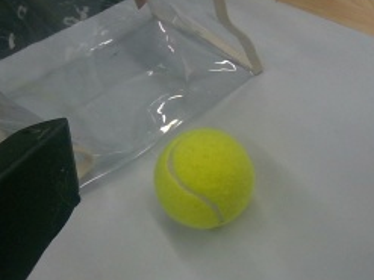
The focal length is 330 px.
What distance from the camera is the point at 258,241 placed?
219 mm

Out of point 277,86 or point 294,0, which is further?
point 294,0

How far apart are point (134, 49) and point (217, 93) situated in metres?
0.149

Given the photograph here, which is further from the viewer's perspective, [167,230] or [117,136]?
[117,136]

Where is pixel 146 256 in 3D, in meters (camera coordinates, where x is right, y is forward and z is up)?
(-0.028, 0.231, -0.081)

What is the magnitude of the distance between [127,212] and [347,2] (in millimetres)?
377

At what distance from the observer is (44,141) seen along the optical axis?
7.8 centimetres

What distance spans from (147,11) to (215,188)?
364 mm

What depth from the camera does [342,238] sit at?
8.11 inches

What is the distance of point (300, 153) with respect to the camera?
0.840 ft

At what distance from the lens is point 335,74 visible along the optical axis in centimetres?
30.4

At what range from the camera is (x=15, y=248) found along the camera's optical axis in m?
0.068

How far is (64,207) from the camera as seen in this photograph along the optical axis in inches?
3.35

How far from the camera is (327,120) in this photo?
0.271 metres

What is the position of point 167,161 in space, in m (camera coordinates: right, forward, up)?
(-0.012, 0.207, -0.013)

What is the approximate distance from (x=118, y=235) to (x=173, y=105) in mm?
135
